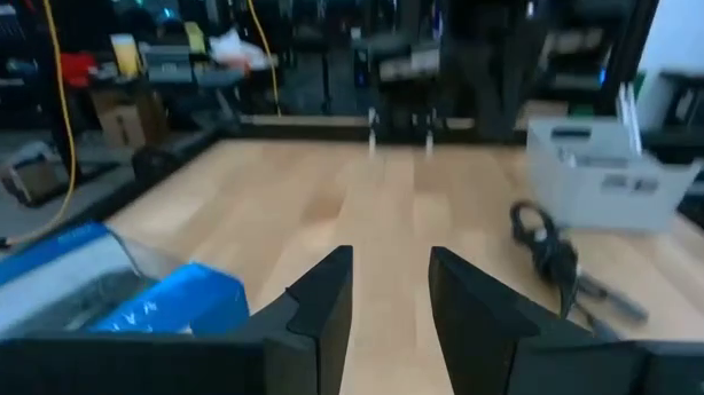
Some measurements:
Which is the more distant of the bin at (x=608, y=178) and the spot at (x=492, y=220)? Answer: the spot at (x=492, y=220)
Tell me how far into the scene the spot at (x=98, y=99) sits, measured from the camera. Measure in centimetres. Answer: 328.4cm
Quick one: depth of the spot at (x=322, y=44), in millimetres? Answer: 3311mm
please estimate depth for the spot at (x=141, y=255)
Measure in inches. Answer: 13.2in
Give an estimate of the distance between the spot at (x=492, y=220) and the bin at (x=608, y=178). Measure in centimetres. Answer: 13.0cm
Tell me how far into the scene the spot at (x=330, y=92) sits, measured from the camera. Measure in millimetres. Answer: 3485mm
